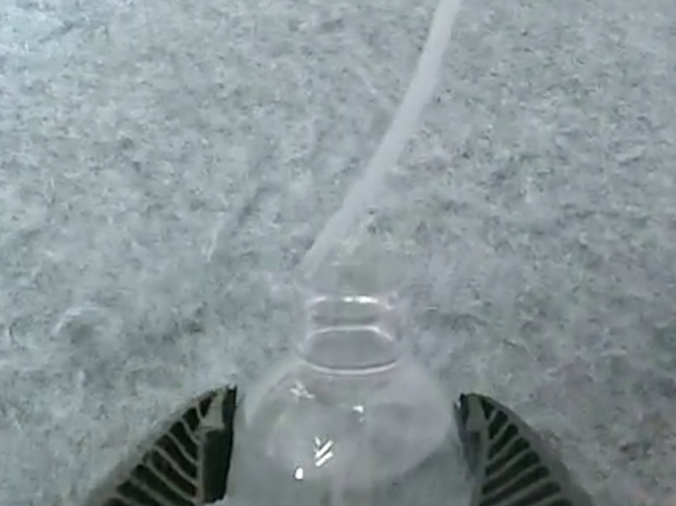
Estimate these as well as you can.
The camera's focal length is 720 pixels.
Find the depth of pixel (102, 226). Answer in cm.
Answer: Roughly 24.8 cm.
how far is it pixel (102, 226) to pixel (43, 199)
Answer in cm.
Answer: Looks like 2.3 cm.
Measure pixel (23, 201) to pixel (616, 395), straight line. Answer in cm.
Answer: Roughly 21.0 cm in a straight line.
Give me the range from the camera to pixel (23, 201). Answer in cm.
Answer: Its depth is about 25.1 cm.
